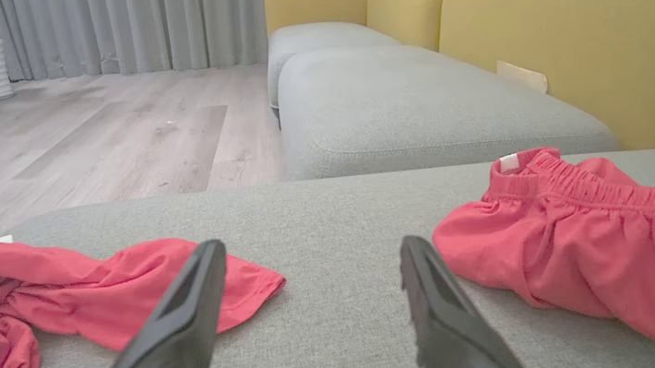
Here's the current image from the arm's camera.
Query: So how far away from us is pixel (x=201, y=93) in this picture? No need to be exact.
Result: 2.86 metres
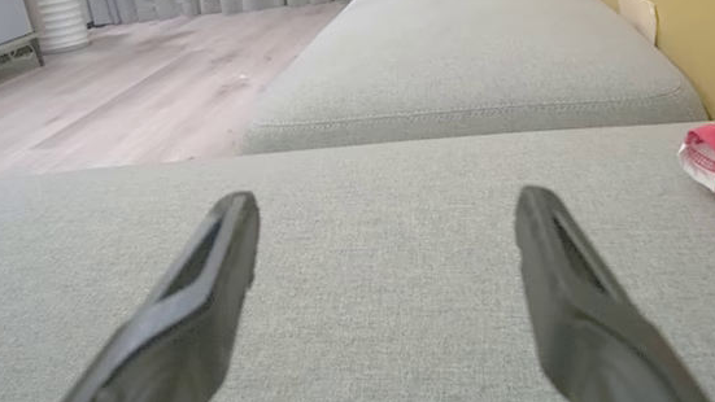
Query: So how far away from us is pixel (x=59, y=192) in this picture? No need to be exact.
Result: 0.53 metres
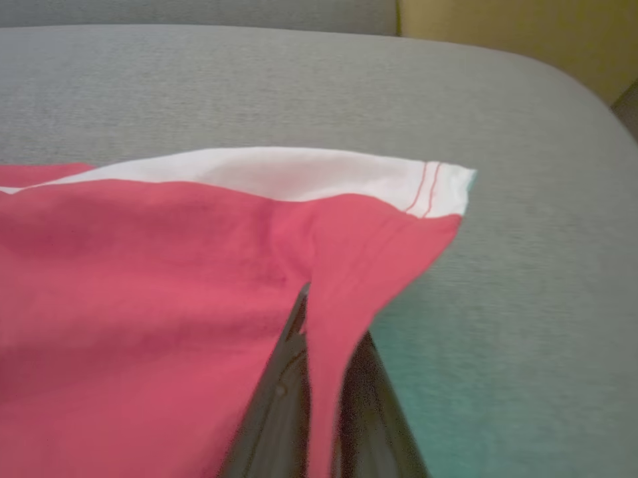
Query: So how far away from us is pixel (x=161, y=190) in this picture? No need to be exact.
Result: 0.13 metres
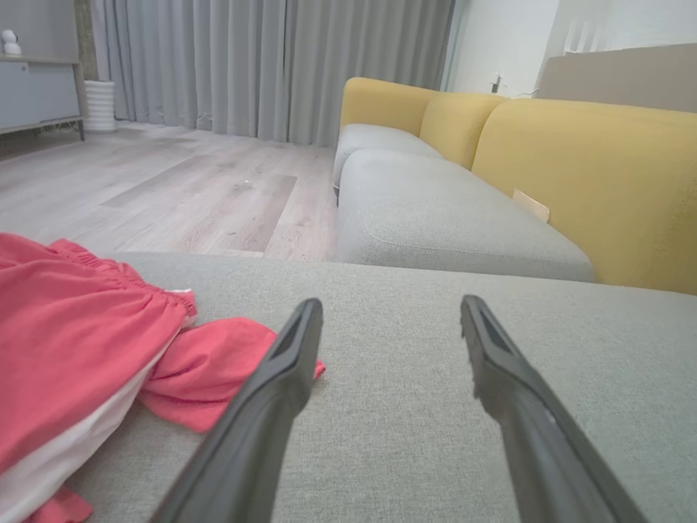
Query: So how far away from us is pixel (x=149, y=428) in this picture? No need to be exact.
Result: 0.24 metres
